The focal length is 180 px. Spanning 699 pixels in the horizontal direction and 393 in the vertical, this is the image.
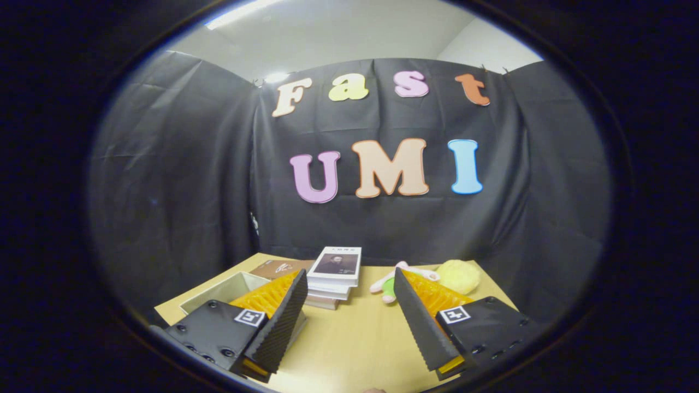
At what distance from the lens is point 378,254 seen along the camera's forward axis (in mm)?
938

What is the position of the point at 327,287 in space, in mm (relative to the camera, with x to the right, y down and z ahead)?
(-82, 298, 496)

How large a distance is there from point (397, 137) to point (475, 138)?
0.437 m

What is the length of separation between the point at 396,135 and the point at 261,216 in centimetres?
98.7

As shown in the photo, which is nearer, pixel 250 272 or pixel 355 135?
pixel 250 272

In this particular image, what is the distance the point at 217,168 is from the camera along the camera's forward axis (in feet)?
2.528

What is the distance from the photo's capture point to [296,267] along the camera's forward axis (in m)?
0.646

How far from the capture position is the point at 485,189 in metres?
0.727

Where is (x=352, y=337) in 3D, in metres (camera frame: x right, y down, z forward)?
(-0.005, 0.409, 0.348)

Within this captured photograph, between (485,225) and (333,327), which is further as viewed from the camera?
(485,225)

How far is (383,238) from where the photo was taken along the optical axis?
92.0cm

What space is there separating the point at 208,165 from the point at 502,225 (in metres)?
1.601

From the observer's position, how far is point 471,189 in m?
0.759

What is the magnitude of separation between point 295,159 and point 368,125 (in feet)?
1.558

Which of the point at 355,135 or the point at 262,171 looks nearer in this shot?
the point at 355,135

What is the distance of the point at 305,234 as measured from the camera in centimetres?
103.8

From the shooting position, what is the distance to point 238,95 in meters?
0.793

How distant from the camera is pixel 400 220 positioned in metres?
0.882

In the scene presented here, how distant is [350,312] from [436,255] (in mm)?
584

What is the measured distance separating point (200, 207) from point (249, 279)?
2.007 feet

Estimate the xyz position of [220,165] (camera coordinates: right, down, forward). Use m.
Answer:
(-0.764, -0.248, 0.792)

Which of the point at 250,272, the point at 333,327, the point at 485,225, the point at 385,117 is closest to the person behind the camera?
the point at 333,327

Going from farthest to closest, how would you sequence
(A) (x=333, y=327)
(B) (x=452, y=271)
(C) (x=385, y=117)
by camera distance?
(C) (x=385, y=117)
(B) (x=452, y=271)
(A) (x=333, y=327)
